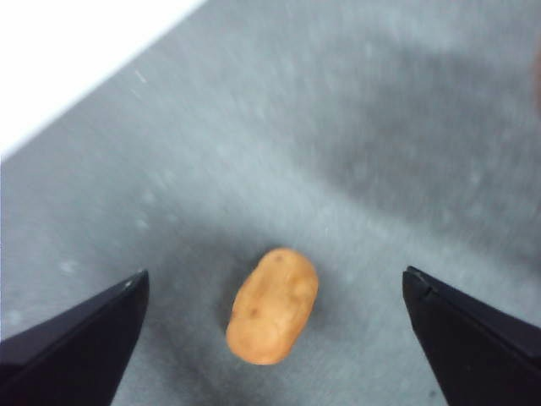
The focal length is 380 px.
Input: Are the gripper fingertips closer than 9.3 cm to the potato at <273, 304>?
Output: No.
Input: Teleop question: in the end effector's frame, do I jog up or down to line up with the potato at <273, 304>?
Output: Down.
